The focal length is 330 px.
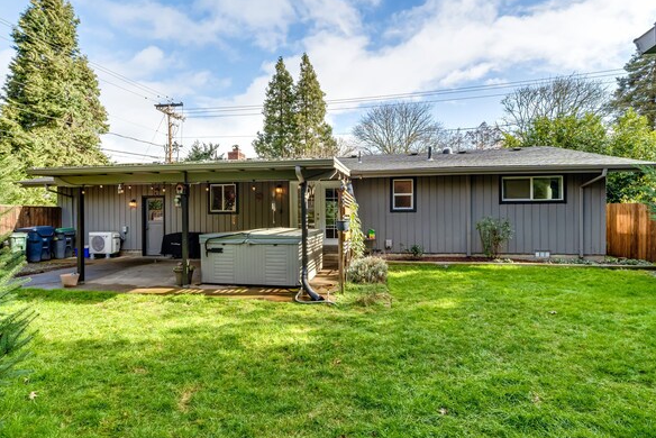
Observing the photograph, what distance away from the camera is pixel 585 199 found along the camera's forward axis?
27.6ft

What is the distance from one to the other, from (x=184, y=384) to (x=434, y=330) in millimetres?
2637

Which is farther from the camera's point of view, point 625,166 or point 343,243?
point 625,166

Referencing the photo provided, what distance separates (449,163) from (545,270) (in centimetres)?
350

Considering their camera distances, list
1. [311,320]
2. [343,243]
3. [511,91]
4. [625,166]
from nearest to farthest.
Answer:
[311,320], [343,243], [625,166], [511,91]

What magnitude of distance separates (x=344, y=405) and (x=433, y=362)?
1.07 metres

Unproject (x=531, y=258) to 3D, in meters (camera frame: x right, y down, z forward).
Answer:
(5.21, 1.02, 8.54)

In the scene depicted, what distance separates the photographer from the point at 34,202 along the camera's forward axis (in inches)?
614

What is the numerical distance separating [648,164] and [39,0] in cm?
2818

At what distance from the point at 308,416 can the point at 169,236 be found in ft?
30.0

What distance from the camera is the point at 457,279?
6461 mm

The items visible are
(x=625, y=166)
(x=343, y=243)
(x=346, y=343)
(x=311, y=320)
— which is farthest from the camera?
(x=625, y=166)

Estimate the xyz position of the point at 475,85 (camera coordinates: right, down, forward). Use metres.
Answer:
(8.78, -7.92, 19.78)

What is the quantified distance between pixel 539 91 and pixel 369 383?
22309 millimetres

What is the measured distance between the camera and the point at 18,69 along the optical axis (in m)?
16.9

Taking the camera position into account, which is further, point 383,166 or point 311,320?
point 383,166

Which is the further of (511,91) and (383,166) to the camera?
(511,91)

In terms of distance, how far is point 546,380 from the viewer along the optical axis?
2.72m

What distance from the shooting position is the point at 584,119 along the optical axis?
14614 millimetres

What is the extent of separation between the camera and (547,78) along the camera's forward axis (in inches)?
745

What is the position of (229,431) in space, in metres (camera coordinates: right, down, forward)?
(-0.64, 1.38, 2.12)

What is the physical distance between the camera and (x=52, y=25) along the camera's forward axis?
730 inches

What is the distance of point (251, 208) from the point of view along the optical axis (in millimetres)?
10046
